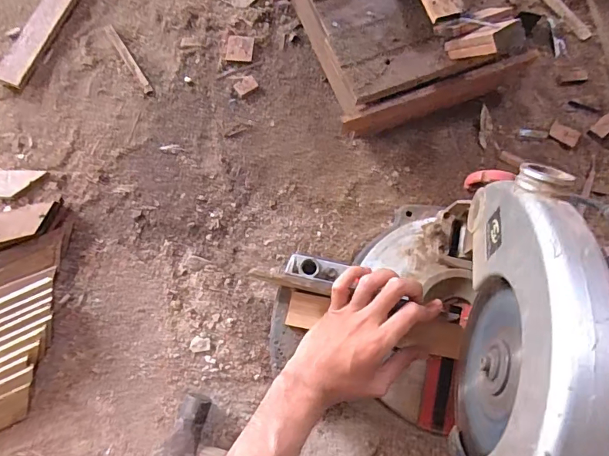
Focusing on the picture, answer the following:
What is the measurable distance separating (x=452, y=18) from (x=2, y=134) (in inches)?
22.23

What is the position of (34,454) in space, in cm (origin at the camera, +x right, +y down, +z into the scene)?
(-29.6, 24.8, 48.5)

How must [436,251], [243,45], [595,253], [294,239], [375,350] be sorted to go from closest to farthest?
1. [595,253]
2. [375,350]
3. [436,251]
4. [294,239]
5. [243,45]

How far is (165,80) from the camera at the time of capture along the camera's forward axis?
0.584 meters

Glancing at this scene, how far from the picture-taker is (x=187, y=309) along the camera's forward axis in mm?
514

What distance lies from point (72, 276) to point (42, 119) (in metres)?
0.216

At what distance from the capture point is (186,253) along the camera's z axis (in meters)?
0.530

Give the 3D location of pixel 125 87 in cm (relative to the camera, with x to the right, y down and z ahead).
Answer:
(-23.6, -18.6, 58.3)

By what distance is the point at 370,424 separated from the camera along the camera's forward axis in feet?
1.589

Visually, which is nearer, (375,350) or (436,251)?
(375,350)

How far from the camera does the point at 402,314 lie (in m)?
0.402

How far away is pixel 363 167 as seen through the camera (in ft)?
1.819

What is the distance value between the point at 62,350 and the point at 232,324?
0.198 meters

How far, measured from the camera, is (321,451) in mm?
479

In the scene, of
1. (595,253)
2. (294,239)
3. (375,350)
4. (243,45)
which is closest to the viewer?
(595,253)

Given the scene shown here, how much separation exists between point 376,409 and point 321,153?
1.009 feet

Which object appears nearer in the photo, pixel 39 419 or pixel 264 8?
pixel 39 419

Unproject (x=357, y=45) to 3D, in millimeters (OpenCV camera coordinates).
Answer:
(58, -200, 484)

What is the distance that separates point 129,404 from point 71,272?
169 millimetres

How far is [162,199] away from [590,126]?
54.9cm

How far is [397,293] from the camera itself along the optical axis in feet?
1.352

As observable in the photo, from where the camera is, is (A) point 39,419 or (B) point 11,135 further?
(B) point 11,135

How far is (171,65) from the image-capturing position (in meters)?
0.591
